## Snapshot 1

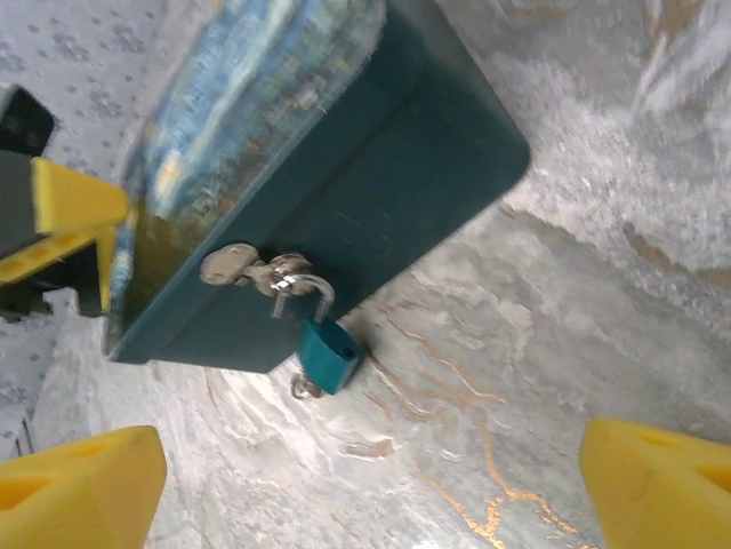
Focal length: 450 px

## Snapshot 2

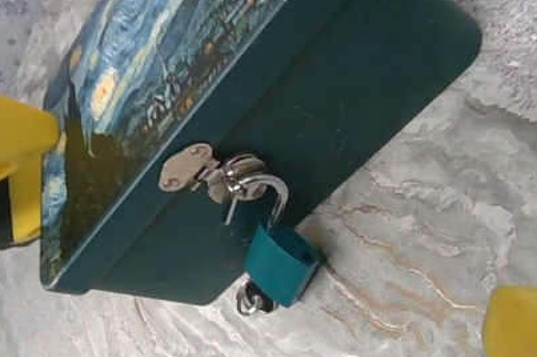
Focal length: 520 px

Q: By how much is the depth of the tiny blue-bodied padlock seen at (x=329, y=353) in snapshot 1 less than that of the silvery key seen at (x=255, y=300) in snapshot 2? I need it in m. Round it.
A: 0.04
